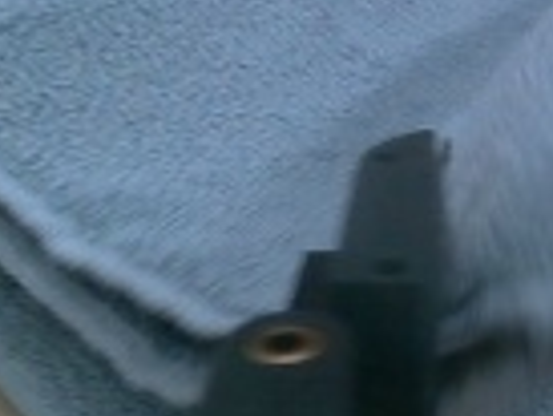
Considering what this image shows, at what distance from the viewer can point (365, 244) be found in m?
0.085

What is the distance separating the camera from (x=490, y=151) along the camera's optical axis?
134mm

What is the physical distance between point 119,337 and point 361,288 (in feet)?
0.340

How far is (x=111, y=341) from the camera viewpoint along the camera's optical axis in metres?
0.174

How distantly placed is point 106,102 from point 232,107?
28 millimetres

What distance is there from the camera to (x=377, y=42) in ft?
0.779

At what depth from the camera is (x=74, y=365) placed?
18.2 cm

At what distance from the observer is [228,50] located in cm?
22.0

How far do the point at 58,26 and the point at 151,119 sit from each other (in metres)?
0.030

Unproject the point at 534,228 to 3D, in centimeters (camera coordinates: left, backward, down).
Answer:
(-3.5, -11.6, 0.3)

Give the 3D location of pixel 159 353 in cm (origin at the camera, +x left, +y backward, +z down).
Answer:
(2.1, -17.1, 2.7)

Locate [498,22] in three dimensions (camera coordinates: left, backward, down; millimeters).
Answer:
(-68, -258, -57)

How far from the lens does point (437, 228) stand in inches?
3.46

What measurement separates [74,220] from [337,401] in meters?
0.126

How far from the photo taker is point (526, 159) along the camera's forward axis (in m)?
0.129

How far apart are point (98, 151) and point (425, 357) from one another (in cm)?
13.1

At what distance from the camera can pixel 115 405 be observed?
0.178 m

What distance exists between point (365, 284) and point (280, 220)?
12.0cm
